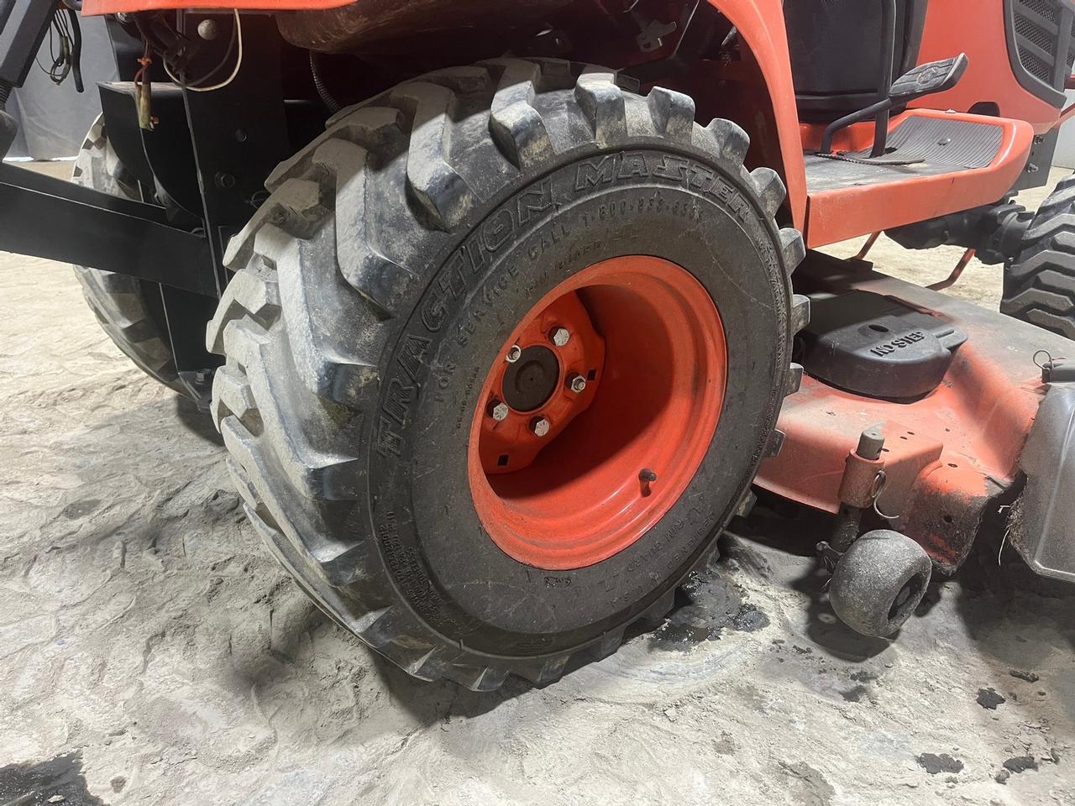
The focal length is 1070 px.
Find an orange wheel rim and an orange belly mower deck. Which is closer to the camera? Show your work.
Orange wheel rim: pixel (597, 411), depth ≈ 120.8 cm
Orange belly mower deck: pixel (927, 429), depth ≈ 132.9 cm
Compare the depths: 120.8 < 132.9
Closer: orange wheel rim
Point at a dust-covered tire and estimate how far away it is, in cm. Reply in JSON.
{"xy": [438, 314], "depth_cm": 88.8}
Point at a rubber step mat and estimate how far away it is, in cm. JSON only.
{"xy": [909, 154], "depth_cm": 168.0}
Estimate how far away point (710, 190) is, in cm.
101.4
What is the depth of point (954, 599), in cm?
129.0
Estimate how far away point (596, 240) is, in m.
0.96
